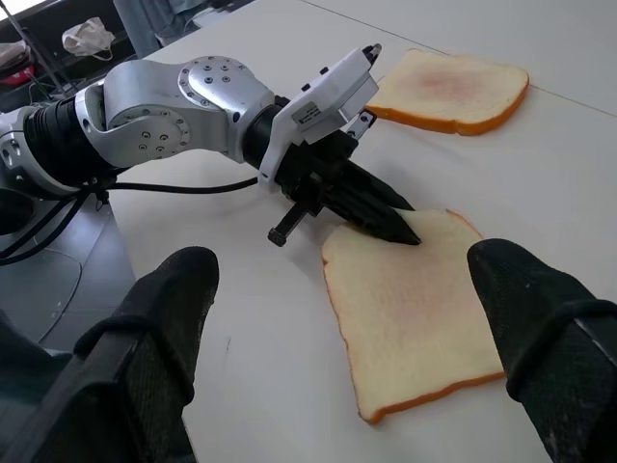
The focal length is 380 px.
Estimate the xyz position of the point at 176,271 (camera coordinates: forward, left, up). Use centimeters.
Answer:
(8.4, 2.8, -0.9)

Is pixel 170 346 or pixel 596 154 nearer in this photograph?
pixel 170 346

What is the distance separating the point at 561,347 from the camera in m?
0.07

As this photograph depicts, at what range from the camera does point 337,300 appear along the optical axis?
0.849 feet

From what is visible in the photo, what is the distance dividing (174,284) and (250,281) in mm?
210

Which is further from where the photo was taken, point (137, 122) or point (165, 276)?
point (137, 122)

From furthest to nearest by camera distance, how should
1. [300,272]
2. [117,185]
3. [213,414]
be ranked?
[117,185] > [300,272] > [213,414]

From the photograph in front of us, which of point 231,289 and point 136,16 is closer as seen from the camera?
point 231,289

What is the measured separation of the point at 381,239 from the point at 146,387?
0.22 m

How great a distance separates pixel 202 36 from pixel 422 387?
2.057 feet

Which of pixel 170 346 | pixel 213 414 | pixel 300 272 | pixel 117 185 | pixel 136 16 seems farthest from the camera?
pixel 136 16

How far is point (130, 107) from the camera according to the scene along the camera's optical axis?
249 millimetres

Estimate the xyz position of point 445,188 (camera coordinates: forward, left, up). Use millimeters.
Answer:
(295, -110, 34)

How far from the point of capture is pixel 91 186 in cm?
30.6

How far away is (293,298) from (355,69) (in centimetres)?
15.3

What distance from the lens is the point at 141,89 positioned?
10.10 inches

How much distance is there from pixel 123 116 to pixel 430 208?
0.22 meters

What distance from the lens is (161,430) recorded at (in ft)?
0.23

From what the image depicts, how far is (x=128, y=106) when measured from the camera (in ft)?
0.82

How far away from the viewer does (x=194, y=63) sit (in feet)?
0.92

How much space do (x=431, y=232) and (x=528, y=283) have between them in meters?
0.19

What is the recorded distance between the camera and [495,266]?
0.09 m

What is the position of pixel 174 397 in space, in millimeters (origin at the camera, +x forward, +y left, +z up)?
(74, 25, -32)
